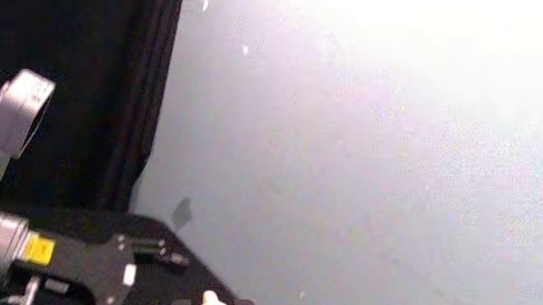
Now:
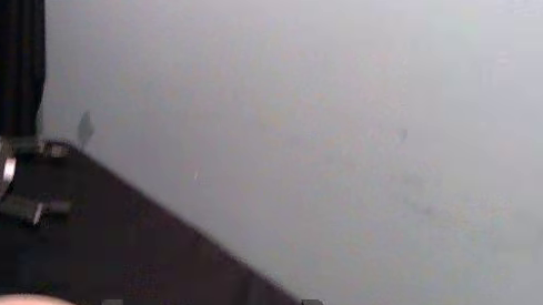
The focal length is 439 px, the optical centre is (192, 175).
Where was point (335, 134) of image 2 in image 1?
[498, 297]
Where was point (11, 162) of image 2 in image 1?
[132, 269]
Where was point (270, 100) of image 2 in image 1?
[411, 236]
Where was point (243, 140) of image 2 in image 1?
[369, 272]
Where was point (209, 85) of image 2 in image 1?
[335, 203]
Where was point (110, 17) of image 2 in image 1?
[231, 110]
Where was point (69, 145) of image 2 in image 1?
[162, 226]
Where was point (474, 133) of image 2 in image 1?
out of view
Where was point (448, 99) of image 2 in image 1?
out of view
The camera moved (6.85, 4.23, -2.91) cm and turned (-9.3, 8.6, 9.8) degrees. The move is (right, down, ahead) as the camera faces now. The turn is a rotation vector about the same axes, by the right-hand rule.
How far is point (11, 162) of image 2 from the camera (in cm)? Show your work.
Same point in image 1: (132, 269)
Lens distortion: small
Without the rotation = (132, 269) rotated by (9.3, -8.6, -9.8) degrees = (77, 213)
Parallax in x = 77 - 11 = 66 px
Pixels from centre = 77 - 192 = -115 px
Depth = (focal length * move right - pixels from centre * move ahead) / parallax = (439 * 6.85 - (-115) * (-2.91)) / 66 = (3007.15 - 334.65) / 66 = 2672.5 / 66 = 40.5 cm
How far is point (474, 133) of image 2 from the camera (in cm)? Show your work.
Same point in image 1: out of view, so can't triangulate
Depth ~ 36.0 cm
